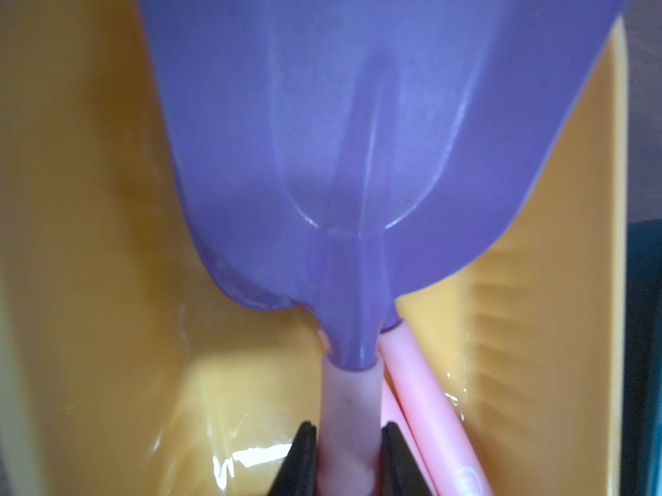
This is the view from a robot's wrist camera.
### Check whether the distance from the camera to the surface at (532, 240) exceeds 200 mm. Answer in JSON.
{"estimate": false}

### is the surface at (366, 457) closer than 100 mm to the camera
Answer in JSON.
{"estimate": true}

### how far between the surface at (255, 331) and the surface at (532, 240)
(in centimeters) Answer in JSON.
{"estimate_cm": 12.4}

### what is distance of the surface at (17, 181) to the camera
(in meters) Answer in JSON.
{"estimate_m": 0.059}

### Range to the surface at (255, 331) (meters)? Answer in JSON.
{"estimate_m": 0.125}

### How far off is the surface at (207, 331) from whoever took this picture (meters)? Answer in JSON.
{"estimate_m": 0.120}

